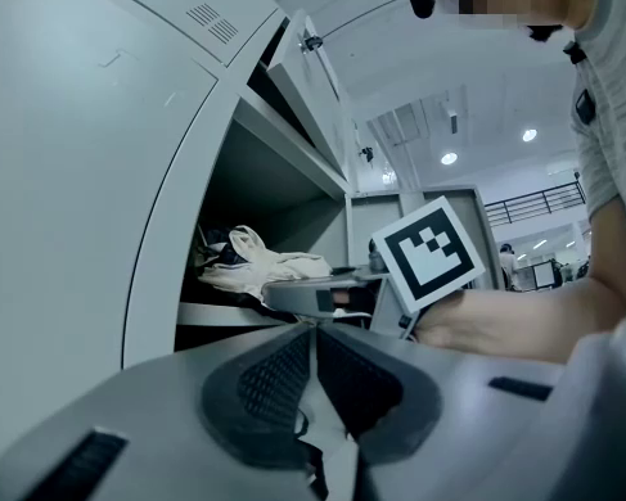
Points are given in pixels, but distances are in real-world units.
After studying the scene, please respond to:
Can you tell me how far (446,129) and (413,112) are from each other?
3.163 feet

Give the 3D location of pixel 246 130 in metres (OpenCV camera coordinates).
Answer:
(-0.075, -0.133, 0.186)

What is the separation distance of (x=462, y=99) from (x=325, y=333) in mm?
4683

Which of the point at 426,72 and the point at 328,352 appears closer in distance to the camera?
the point at 328,352

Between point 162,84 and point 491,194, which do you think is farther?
point 491,194

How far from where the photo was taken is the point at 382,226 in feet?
0.997

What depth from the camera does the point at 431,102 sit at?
273.9 cm

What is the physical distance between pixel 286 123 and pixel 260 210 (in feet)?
0.726

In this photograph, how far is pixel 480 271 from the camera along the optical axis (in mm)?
121

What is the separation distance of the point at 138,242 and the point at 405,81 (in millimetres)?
1832

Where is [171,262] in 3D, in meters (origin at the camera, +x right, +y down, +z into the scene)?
(-0.077, 0.008, 0.092)

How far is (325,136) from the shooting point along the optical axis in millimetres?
246

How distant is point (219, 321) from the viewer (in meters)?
0.176

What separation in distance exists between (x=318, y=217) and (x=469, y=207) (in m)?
0.273

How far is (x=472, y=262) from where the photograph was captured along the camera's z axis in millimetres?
123

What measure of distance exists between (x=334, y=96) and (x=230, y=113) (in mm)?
329

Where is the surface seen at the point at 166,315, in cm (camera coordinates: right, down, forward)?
(-7.5, 3.5, 8.5)

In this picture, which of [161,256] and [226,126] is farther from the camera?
[226,126]

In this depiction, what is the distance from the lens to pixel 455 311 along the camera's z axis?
0.139m

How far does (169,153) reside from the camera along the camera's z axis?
0.095 metres

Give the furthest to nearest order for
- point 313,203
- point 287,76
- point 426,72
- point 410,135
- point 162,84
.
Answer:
1. point 410,135
2. point 426,72
3. point 313,203
4. point 287,76
5. point 162,84

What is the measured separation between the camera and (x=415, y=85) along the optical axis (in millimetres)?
1100

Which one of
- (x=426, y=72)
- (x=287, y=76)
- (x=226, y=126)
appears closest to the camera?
(x=226, y=126)
